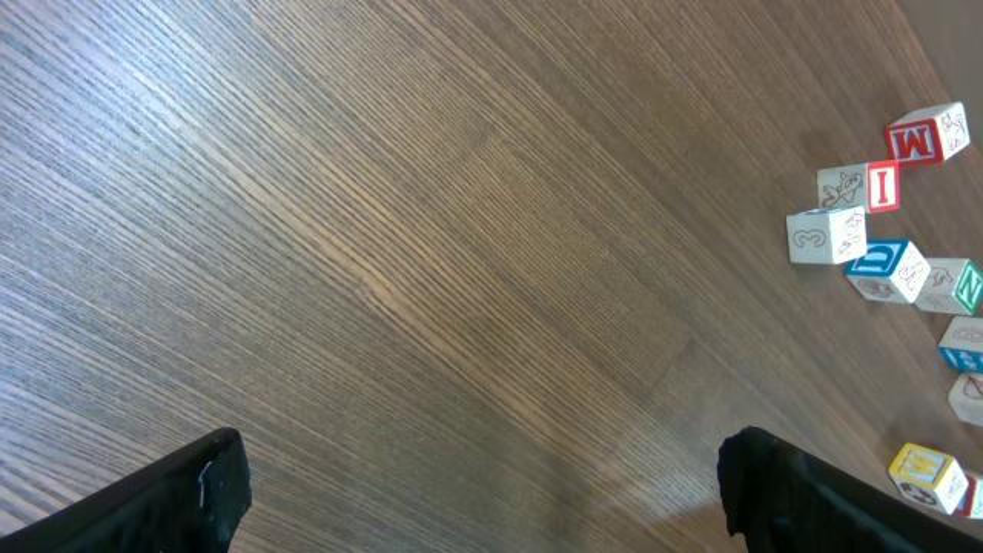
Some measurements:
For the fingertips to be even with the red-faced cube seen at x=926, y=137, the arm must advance 26.1 cm.
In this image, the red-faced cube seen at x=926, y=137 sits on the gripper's right.
